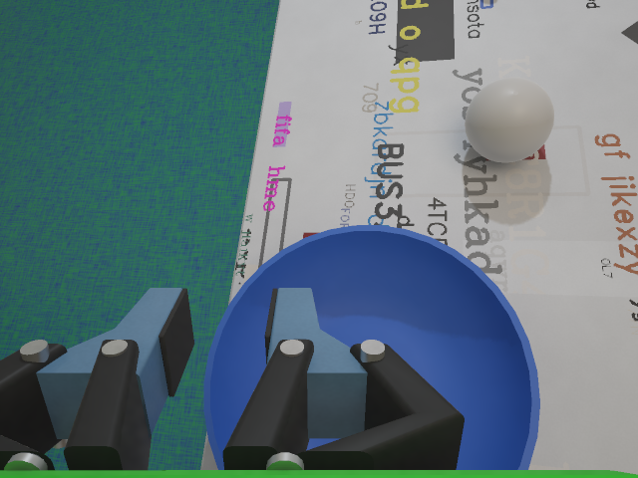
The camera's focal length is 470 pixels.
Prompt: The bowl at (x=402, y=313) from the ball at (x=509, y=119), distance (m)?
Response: 0.106 meters

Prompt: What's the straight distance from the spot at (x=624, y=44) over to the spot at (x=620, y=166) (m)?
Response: 0.083 meters

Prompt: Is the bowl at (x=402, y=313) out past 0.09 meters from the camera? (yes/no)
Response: Yes

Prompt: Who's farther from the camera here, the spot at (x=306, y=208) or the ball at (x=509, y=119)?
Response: The spot at (x=306, y=208)

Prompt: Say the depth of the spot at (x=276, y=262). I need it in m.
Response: 0.222 meters

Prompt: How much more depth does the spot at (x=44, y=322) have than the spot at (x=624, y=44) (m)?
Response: 0.971 meters

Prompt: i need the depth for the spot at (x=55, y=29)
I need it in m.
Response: 1.714 meters

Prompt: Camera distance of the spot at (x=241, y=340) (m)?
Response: 0.222 meters

